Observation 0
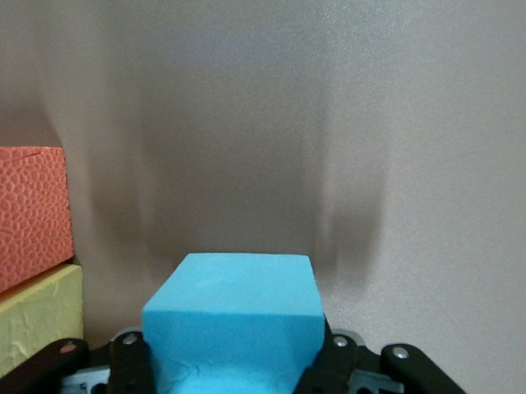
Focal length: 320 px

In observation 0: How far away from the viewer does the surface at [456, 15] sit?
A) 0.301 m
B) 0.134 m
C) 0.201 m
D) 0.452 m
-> B)
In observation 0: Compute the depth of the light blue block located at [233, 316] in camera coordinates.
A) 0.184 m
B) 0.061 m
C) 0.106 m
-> C)
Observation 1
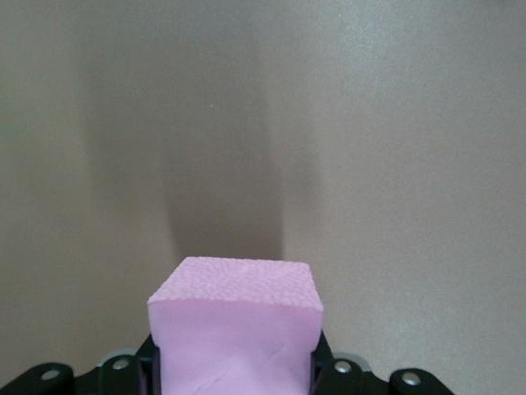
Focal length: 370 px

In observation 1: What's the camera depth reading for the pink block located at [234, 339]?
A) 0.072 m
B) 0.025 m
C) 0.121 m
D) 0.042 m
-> C)
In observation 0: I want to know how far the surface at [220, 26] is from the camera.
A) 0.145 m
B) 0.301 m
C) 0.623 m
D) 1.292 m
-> A)
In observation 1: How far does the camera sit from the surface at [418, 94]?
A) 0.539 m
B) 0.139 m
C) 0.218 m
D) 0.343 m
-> C)
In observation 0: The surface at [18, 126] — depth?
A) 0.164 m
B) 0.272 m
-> A)
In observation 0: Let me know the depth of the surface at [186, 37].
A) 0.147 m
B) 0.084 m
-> A)
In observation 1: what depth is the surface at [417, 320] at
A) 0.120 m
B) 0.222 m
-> B)
